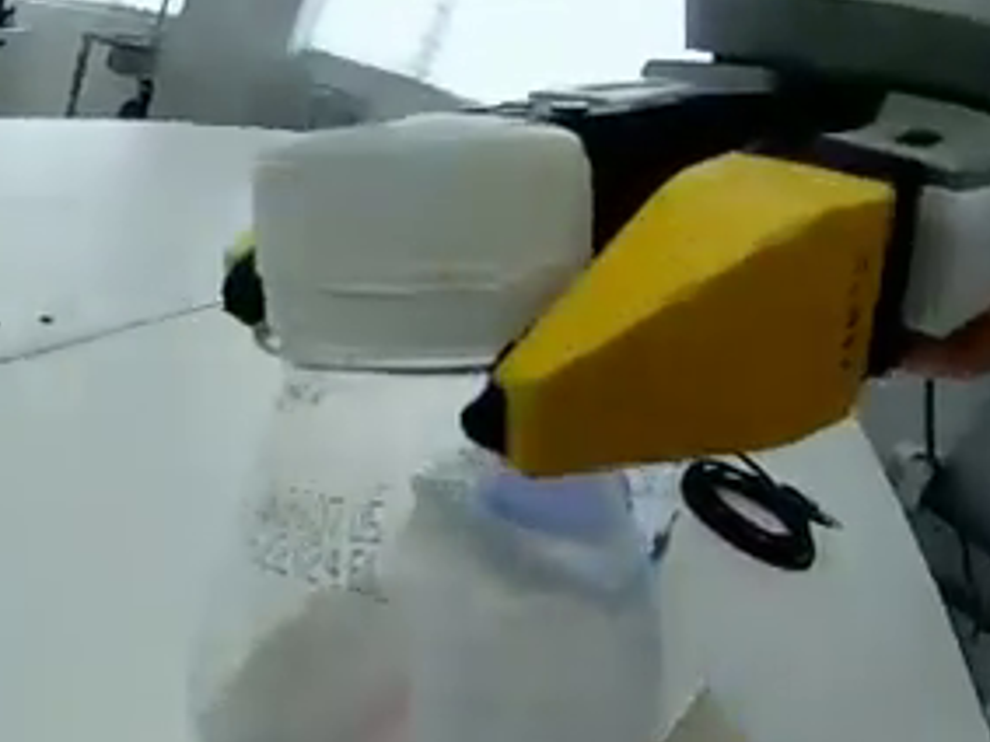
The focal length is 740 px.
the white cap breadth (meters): 0.031
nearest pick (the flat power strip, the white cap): white cap
